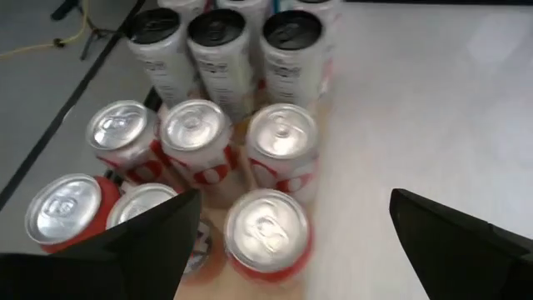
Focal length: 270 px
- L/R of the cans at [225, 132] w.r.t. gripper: Left
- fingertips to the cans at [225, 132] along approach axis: 12.6 centimeters
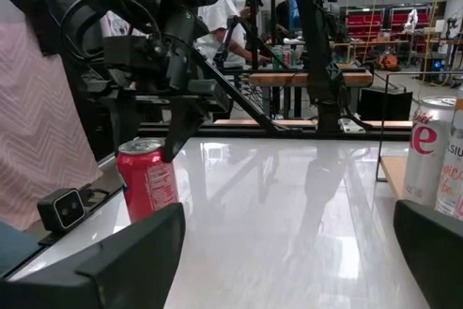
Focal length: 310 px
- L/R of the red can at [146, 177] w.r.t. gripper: Left
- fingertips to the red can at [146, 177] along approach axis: 22.8 centimeters
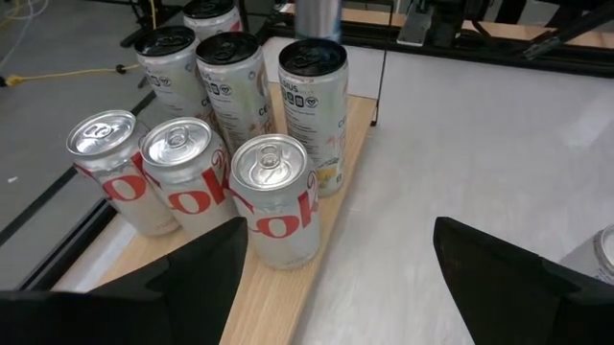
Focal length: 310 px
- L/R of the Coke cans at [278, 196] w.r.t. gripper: Left
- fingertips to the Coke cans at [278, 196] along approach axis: 9.7 centimeters
